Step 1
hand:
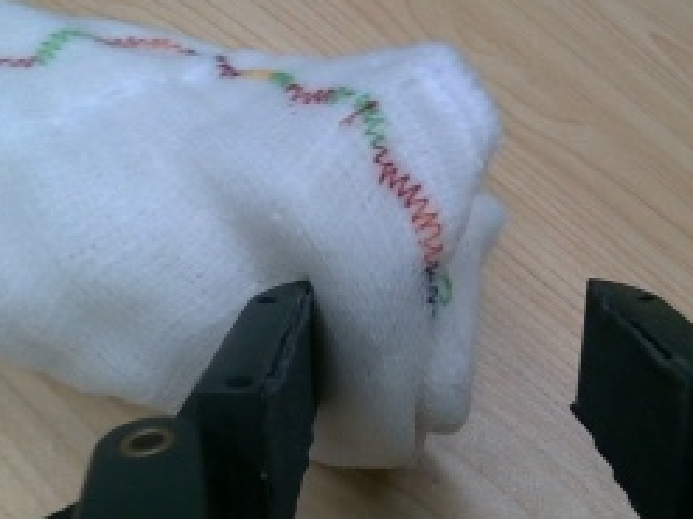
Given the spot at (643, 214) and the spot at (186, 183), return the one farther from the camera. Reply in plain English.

That's the spot at (643, 214).

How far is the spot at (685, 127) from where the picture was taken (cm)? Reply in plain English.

Depth: 19.6cm.

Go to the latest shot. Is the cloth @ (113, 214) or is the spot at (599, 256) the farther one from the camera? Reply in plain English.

My answer is the spot at (599, 256).

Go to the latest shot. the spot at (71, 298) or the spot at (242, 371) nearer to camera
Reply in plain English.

The nearer one is the spot at (242, 371).

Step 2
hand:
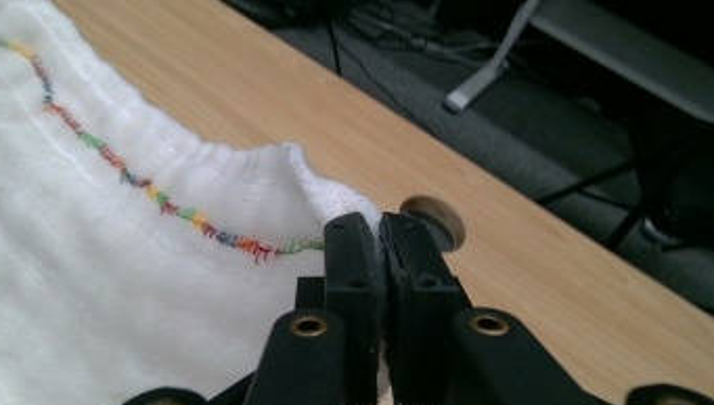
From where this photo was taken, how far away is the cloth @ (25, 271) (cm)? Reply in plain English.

Depth: 18.1cm.

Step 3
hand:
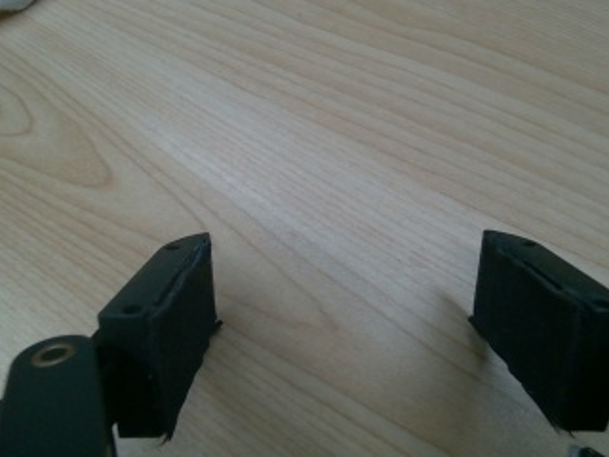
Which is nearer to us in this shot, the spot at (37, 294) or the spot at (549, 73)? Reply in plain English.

The spot at (37, 294) is closest.

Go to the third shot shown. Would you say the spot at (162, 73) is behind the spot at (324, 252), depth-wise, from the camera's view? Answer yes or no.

yes

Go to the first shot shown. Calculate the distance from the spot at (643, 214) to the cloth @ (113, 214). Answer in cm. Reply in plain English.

I'd say 14.7cm.

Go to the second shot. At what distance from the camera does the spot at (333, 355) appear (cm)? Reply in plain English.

The camera is 6.2cm from the spot at (333, 355).

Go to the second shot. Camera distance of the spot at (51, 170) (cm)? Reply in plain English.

That's 18.5cm.

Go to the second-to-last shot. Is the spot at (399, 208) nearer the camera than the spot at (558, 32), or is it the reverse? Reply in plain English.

It's the spot at (399, 208).

